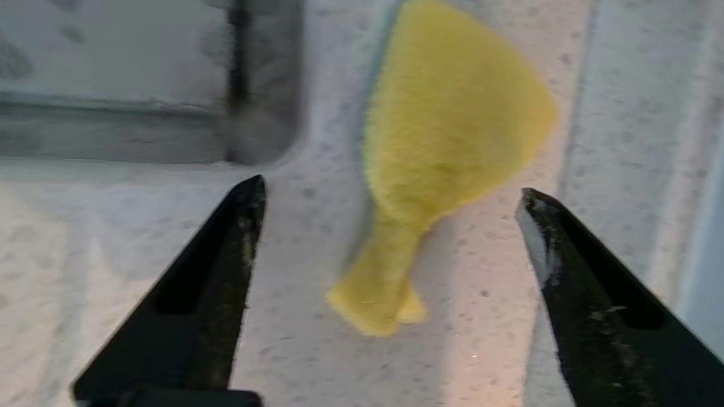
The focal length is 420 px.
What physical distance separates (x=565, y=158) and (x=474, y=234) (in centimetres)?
4.5

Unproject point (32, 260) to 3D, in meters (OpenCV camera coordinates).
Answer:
(-0.091, 0.016, 0.112)

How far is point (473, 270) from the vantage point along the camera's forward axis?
0.157m

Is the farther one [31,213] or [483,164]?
[483,164]

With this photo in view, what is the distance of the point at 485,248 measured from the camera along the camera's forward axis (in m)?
0.156

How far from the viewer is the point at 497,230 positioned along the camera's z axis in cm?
15.7

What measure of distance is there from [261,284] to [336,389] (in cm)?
4.7

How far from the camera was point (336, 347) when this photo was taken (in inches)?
5.50

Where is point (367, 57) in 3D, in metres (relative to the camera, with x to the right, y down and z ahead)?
(0.002, -0.045, 0.131)

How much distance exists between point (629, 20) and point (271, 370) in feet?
0.552

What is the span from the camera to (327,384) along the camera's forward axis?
143 mm

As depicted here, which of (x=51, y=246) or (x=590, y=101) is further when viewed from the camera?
(x=590, y=101)

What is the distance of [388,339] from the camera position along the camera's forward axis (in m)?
0.148

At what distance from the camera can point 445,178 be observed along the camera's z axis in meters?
0.135

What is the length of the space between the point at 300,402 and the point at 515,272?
94 millimetres

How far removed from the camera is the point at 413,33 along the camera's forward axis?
0.417ft

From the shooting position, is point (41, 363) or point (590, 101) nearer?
point (41, 363)
